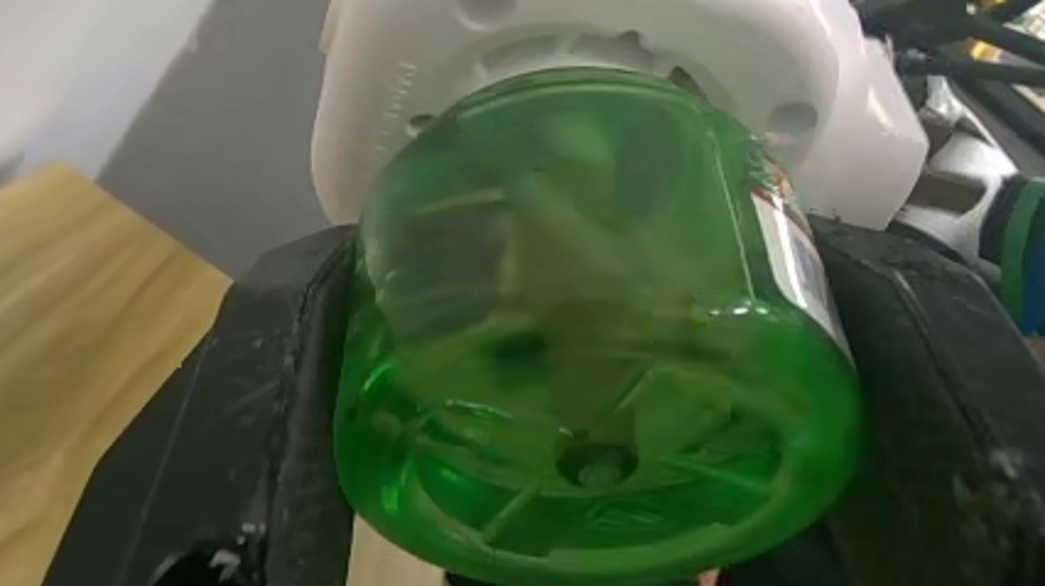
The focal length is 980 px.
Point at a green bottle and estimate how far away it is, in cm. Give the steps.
Position in the image: (597, 393)
Endpoints: (349, 328), (837, 328)
Apparent size = 837 - 349 = 488 px
True size ≈ 3.7 cm
Distance from the camera = focal length * true size / apparent size = 980 * 3.7 / 488 = 7.4 cm
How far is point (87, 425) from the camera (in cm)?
39.4
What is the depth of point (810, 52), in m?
0.098
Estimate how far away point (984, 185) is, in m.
0.312
